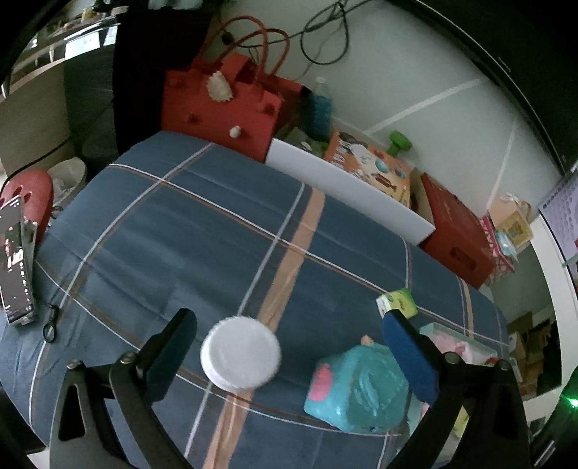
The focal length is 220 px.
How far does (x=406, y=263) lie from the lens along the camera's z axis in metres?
0.38

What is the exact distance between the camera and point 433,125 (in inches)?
19.54

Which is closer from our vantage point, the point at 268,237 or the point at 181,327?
the point at 181,327

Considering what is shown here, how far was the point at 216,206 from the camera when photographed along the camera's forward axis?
0.30 metres

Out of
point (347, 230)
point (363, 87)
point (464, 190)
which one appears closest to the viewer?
point (347, 230)

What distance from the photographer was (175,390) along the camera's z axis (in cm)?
16.8

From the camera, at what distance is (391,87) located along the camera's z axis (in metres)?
0.46

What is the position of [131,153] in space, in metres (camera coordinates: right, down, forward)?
(-0.289, -0.176, 0.307)

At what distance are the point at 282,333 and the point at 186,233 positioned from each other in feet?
0.56

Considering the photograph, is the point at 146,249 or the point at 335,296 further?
the point at 335,296

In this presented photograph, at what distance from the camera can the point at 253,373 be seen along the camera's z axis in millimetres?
124

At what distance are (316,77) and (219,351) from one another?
667 millimetres

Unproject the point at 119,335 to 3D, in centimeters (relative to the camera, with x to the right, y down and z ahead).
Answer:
(-18.0, 9.3, 17.2)

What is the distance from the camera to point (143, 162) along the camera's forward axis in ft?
0.98

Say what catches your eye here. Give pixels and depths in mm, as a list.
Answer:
- teal soft toy (361, 390): 147 mm
- plaid bed cover (188, 231): 264 mm
- white-capped bottle (240, 357): 127 mm

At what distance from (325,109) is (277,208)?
403mm

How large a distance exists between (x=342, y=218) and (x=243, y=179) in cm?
18.3

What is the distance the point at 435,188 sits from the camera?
55.4cm
